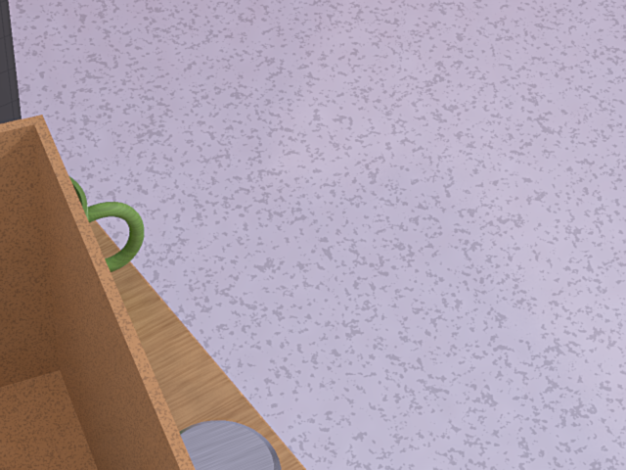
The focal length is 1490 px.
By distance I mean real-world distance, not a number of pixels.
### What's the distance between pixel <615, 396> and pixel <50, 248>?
55.7 inches

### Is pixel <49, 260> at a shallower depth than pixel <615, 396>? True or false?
true

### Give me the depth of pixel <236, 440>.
30.9 inches

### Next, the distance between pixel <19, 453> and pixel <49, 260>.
5.0 inches

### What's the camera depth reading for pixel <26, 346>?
36.4 inches

